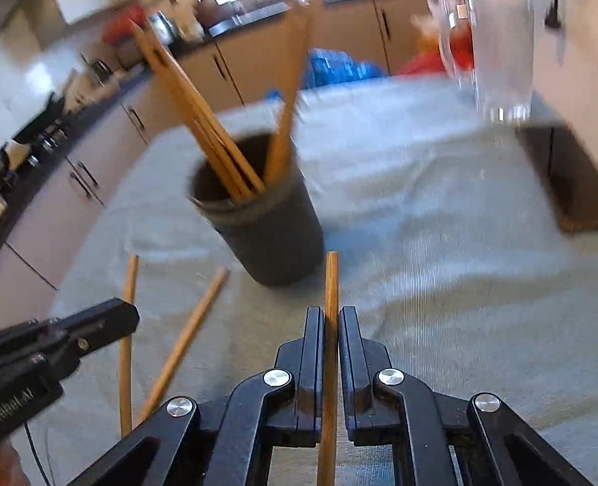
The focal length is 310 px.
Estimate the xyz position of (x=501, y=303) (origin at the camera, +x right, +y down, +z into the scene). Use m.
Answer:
(0.141, 0.044, 0.183)

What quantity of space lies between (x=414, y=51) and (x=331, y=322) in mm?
1385

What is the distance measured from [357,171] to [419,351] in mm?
198

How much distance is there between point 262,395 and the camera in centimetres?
7.3

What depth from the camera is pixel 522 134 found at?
26.8cm

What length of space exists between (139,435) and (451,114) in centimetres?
41.8

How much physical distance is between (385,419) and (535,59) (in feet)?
2.52

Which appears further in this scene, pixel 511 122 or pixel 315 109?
pixel 315 109

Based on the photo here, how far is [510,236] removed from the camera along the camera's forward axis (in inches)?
8.32

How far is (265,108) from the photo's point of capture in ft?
1.63

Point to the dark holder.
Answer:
(270, 234)

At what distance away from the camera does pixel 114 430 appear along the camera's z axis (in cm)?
20.7

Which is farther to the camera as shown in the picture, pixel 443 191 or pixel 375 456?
pixel 443 191

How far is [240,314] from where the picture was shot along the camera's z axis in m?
0.25

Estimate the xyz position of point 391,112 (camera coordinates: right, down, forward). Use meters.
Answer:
(0.121, -0.173, 0.375)

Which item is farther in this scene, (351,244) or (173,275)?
(173,275)

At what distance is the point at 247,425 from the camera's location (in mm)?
64

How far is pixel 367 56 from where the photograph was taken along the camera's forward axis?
3.805 ft
